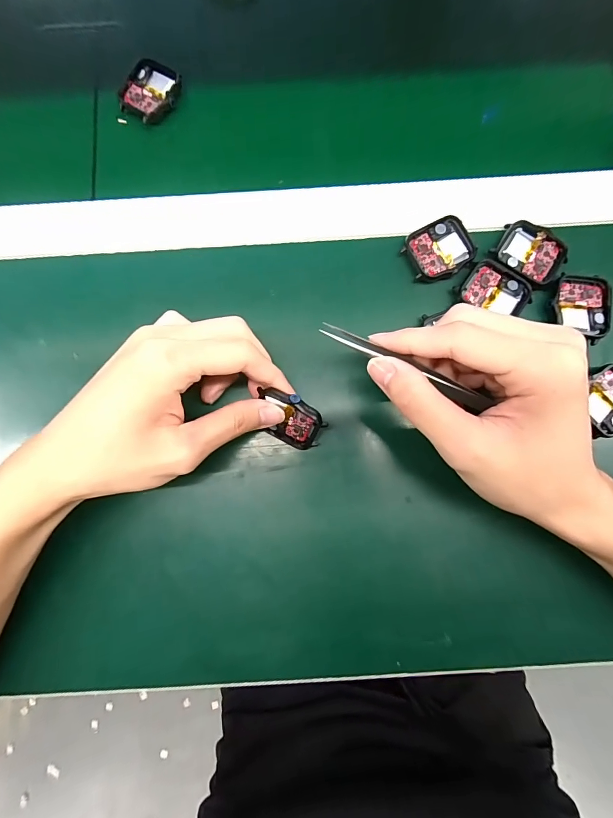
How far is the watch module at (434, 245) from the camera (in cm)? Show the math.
Edge pixels: (410, 264), (468, 234)
Real size ≈ 4.6 cm
Size in pixels = √((468 − 410)² + (264 − 234)²) = 65 px
Focal length ≈ 380 px
Depth = focal length × real size / size in pixels = 380 × 4.6 / 65 = 26.9 cm
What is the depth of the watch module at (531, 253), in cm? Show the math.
Edge pixels: (505, 230), (560, 269)
Real size ≈ 4.7 cm
Size in pixels = √((560 − 505)² + (269 − 230)²) = 67 px
Depth = focal length × real size / size in pixels = 380 × 4.7 / 67 = 26.7 cm
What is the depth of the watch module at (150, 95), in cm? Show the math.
Edge pixels: (165, 65), (137, 117)
Real size ≈ 4.5 cm
Size in pixels = √((165 − 137)² + (117 − 65)²) = 59 px
Depth = focal length × real size / size in pixels = 380 × 4.5 / 59 = 29.0 cm
